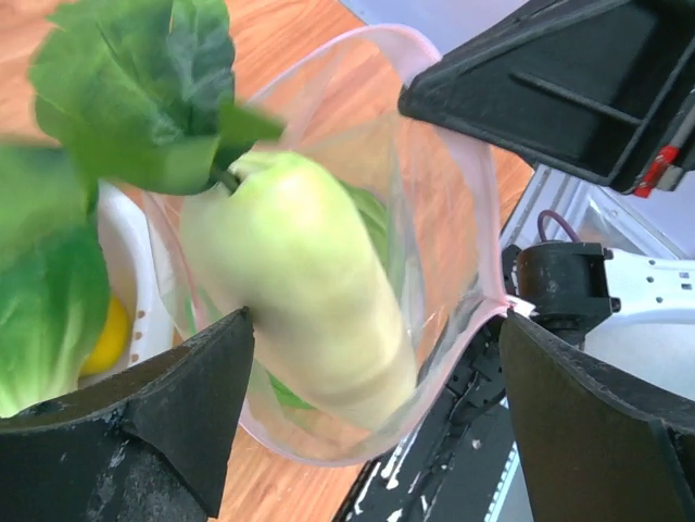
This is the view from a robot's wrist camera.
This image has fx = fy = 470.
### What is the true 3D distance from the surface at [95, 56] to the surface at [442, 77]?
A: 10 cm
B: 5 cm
A

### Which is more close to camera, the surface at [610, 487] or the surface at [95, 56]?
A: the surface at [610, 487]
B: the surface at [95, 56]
A

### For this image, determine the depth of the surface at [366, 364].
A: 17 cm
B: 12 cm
A

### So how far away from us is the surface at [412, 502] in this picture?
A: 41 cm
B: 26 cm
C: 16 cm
A

